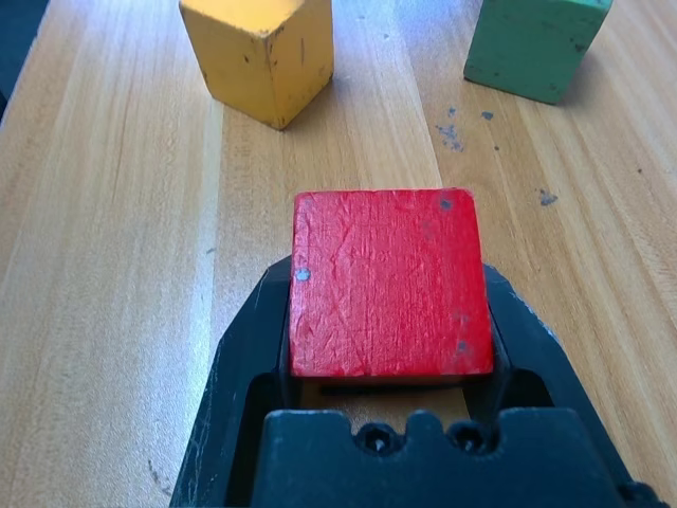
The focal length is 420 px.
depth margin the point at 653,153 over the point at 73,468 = 5 cm.
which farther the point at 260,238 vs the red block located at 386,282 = The point at 260,238.
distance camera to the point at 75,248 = 14 cm.
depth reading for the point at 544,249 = 14 cm.
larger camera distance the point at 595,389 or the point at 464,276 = The point at 595,389.
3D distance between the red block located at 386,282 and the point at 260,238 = 7 cm.
